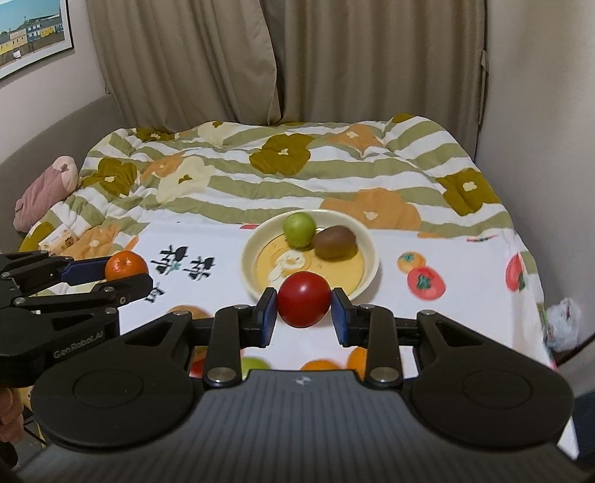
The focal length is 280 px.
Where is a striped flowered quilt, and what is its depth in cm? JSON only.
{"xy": [260, 167], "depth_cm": 102.4}
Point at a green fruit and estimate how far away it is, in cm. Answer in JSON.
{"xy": [299, 229], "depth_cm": 41.7}
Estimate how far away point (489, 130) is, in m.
1.051
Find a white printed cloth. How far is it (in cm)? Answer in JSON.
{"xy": [465, 297], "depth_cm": 33.7}
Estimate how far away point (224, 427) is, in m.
0.040
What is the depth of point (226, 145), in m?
1.241
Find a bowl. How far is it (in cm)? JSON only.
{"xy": [248, 256], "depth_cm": 41.0}
